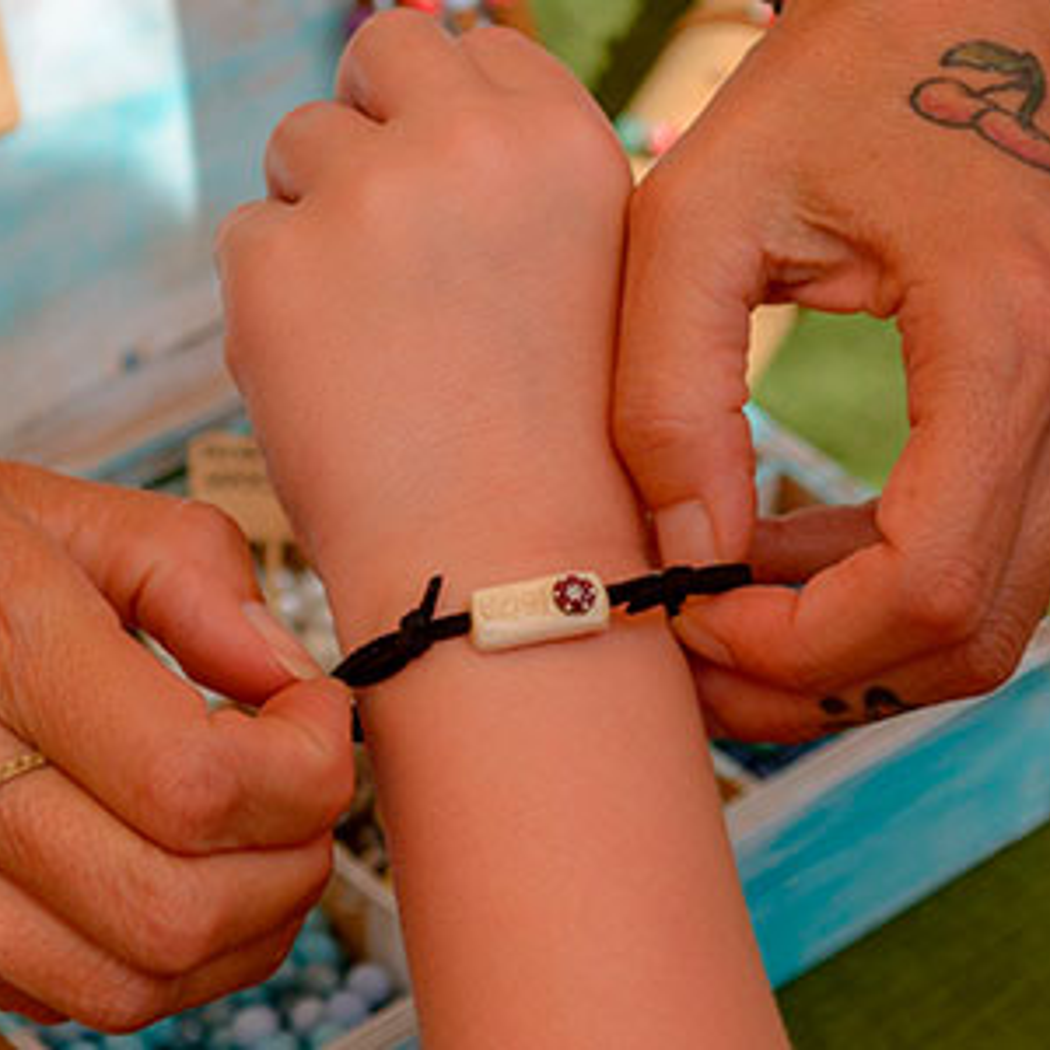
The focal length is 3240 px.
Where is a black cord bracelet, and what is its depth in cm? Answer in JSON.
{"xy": [530, 614], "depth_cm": 51.4}
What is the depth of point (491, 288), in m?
0.543
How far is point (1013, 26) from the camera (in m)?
0.562
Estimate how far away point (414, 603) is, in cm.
53.0
